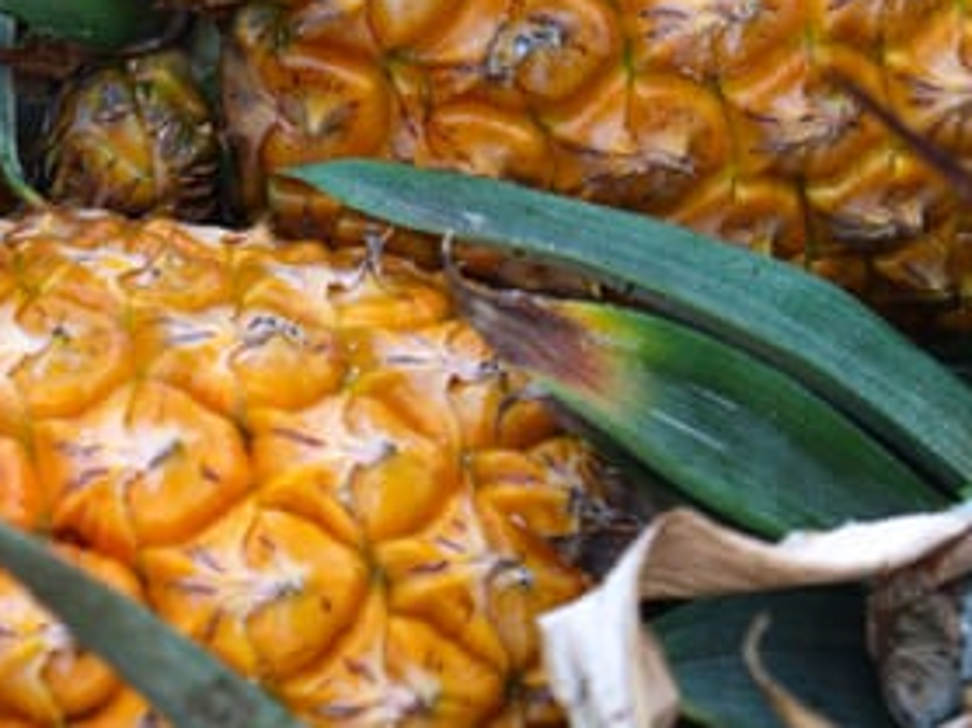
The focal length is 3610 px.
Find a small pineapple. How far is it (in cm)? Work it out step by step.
Pixel: (137, 141)
Edge pixels: (47, 134), (221, 148)
Apparent size = sqrt((221 - 47)^2 + (148 - 134)^2) = 175 px
Physical size: about 3.2 cm
Depth = focal length * physical size / apparent size = 3610 * 3.2 / 175 = 66.0 cm
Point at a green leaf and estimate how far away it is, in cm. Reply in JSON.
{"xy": [719, 308], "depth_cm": 58.6}
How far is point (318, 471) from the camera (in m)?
0.588
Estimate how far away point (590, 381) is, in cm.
58.1
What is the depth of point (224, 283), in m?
0.618
